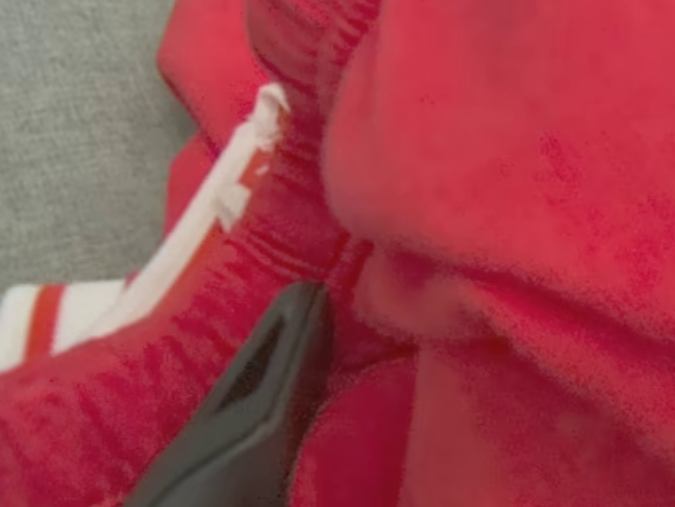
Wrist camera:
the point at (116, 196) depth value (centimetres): 16
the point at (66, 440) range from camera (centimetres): 10
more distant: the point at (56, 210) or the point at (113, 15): point at (113, 15)
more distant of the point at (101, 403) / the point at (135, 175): point at (135, 175)
